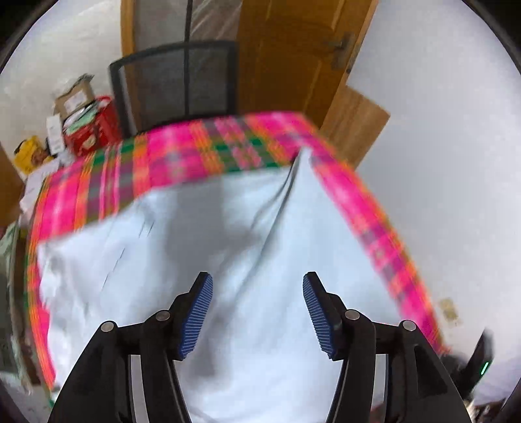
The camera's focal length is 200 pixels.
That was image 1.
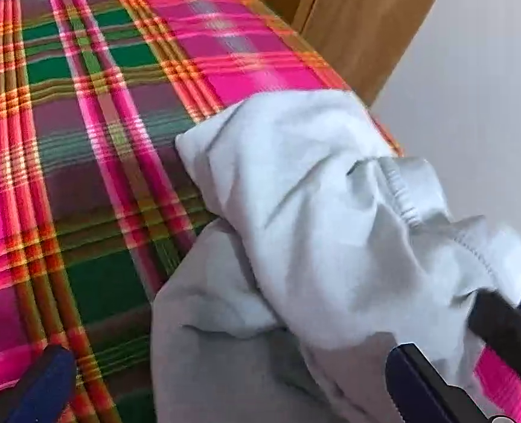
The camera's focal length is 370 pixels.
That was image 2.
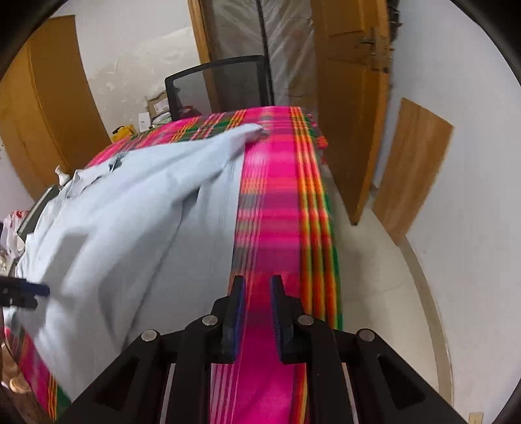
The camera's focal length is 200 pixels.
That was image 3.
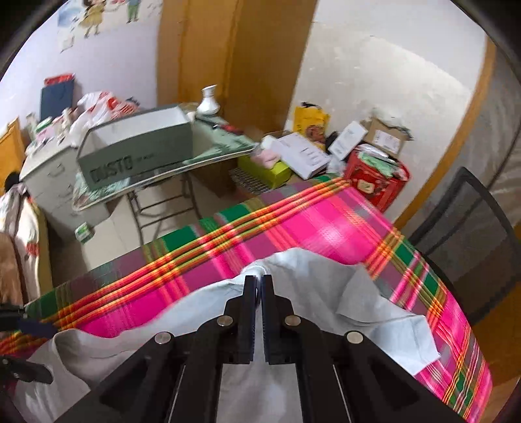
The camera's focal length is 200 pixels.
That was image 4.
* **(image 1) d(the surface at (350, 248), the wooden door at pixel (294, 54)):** 39 in
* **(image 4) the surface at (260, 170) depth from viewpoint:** 39 in
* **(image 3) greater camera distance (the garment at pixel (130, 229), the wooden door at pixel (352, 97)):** the wooden door
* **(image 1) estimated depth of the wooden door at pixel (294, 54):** 29 in
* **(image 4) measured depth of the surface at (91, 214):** 35 in
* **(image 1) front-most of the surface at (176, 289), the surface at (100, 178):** the surface at (176, 289)
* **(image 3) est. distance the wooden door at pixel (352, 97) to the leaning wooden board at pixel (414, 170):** 18 in
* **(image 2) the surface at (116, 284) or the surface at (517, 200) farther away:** the surface at (517, 200)
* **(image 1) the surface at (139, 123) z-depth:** 42 in
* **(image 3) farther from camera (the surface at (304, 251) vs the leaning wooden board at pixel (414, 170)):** the leaning wooden board at pixel (414, 170)
